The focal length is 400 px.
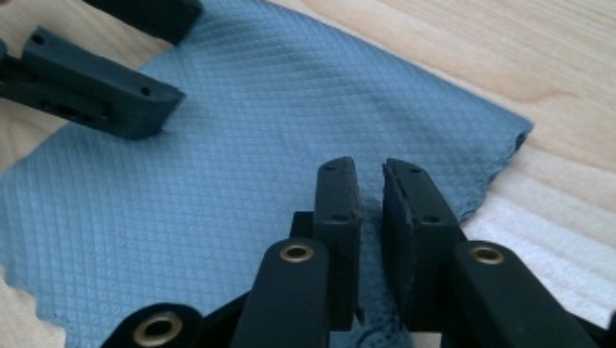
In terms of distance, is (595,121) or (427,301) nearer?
(427,301)

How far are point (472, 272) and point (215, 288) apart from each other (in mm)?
61

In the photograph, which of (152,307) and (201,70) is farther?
(201,70)

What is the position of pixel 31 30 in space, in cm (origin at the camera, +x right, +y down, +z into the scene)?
(-12.2, -6.4, 18.4)

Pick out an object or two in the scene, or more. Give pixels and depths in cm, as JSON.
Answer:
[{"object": "cloth", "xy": [252, 161], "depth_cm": 11.4}]

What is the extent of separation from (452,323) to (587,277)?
2.20 inches

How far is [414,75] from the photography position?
0.124 m

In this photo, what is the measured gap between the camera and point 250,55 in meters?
0.142

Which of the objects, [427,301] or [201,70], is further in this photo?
[201,70]

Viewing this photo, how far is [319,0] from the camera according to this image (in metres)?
0.165

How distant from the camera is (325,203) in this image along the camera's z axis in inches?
3.10

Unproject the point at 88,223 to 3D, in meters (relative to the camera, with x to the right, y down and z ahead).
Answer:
(-0.066, 0.015, 0.125)

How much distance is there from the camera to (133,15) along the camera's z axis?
150 millimetres

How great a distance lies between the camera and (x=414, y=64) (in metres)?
0.140

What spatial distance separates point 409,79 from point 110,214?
4.02 inches

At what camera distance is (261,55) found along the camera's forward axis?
0.137 meters

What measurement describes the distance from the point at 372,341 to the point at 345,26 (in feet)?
0.387

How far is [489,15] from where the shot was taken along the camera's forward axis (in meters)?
0.146
